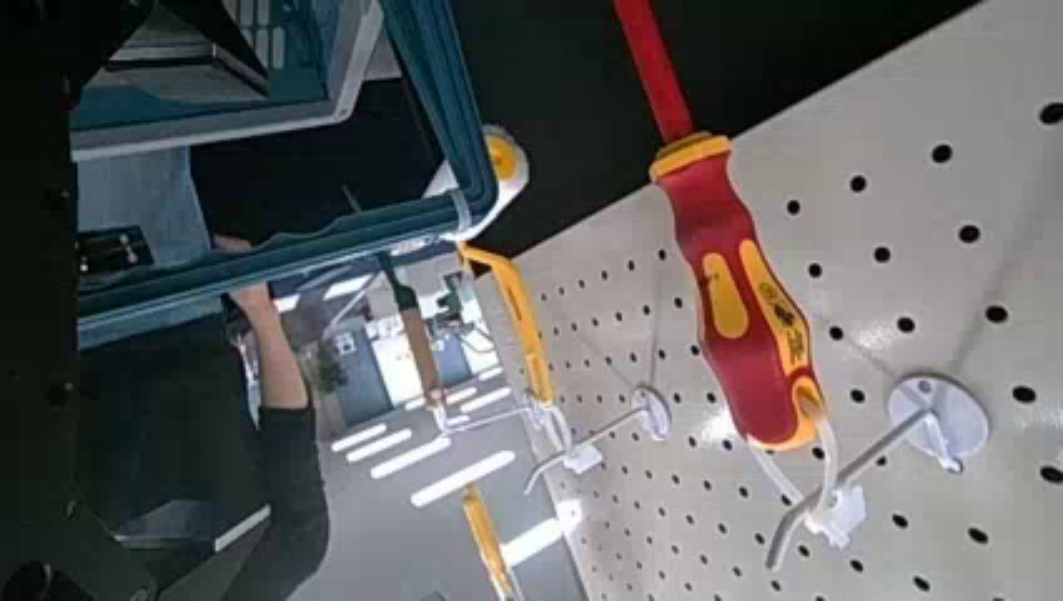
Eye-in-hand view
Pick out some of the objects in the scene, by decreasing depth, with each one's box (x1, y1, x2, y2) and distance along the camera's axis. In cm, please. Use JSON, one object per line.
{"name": "metal pegboard hook", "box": [524, 383, 672, 493], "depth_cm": 36.0}
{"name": "teal plastic crate", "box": [70, 0, 384, 160], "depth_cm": 32.6}
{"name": "yellow handled tool", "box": [459, 243, 554, 406], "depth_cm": 32.2}
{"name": "metal pegboard hook", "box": [765, 376, 988, 571], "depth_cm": 20.5}
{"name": "red and yellow screwdriver", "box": [614, 0, 825, 451], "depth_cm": 15.8}

